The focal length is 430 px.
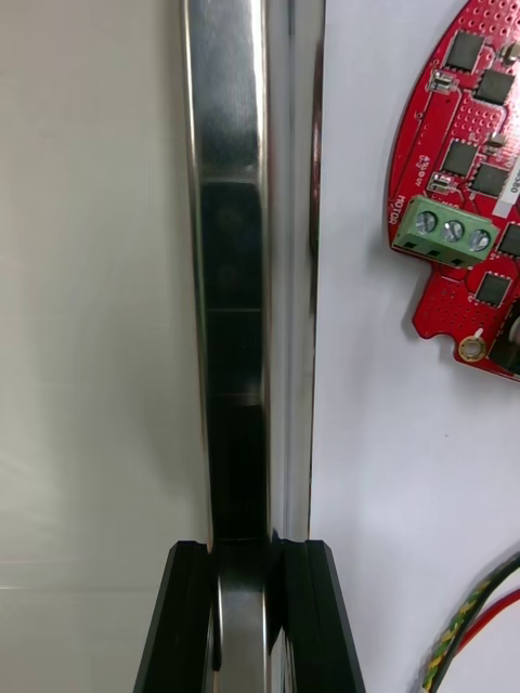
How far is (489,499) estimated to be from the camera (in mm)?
118

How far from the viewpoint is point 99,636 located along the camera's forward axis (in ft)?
0.42

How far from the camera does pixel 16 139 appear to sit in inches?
3.47

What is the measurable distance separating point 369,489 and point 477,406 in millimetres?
36

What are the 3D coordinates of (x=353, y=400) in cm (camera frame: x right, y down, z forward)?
(2.6, 1.4, 10.8)

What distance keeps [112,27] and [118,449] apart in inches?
3.70

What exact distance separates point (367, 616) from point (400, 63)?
0.15 m

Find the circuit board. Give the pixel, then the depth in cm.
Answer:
[466, 195], 9.3 cm

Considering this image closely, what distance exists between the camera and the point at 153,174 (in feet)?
0.30

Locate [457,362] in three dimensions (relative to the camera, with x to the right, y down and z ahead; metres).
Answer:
(0.051, 0.004, 0.105)

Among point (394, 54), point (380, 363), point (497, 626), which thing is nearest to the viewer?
point (394, 54)

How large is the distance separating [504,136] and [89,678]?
18.8 cm

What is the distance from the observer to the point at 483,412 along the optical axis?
0.11m

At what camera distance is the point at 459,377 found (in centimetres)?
10.7

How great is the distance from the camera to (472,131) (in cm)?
8.9

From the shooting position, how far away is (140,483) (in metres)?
0.11

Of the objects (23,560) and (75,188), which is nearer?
(75,188)

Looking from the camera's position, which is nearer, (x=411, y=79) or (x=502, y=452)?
(x=411, y=79)
